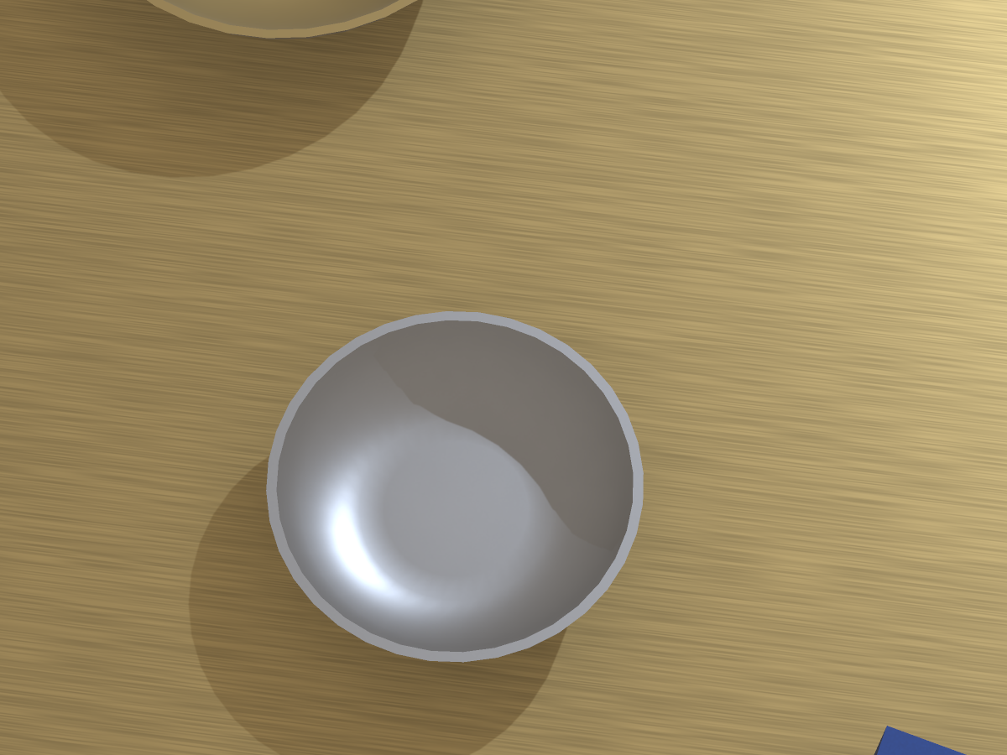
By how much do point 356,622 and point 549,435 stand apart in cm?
8.7

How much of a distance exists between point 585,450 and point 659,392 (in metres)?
0.035

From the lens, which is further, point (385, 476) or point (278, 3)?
point (278, 3)

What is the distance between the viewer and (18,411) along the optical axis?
0.846 meters

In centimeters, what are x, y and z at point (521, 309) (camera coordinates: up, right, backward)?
(2.1, 0.6, -86.0)

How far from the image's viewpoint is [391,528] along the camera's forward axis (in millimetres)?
827

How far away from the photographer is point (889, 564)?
827 mm

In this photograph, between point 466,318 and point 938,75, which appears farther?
point 938,75

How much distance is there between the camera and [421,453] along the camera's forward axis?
83.6 centimetres

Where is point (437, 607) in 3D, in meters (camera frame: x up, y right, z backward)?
(-0.068, -0.019, -0.815)

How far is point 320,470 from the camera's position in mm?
827

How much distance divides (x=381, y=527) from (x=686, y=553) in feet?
0.300

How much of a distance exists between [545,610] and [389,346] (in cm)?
9.4

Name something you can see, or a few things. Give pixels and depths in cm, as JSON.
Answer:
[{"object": "bowl", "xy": [455, 486], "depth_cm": 83.2}]

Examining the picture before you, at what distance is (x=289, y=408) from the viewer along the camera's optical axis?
81.9cm

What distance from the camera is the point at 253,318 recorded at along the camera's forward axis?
33.82 inches

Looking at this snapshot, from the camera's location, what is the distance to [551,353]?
82.9 centimetres
